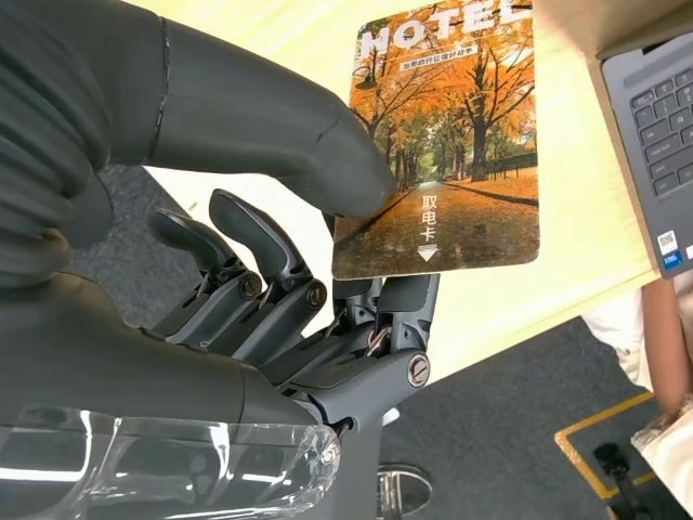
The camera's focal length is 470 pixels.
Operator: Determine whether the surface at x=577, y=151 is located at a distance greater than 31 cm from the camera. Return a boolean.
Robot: true
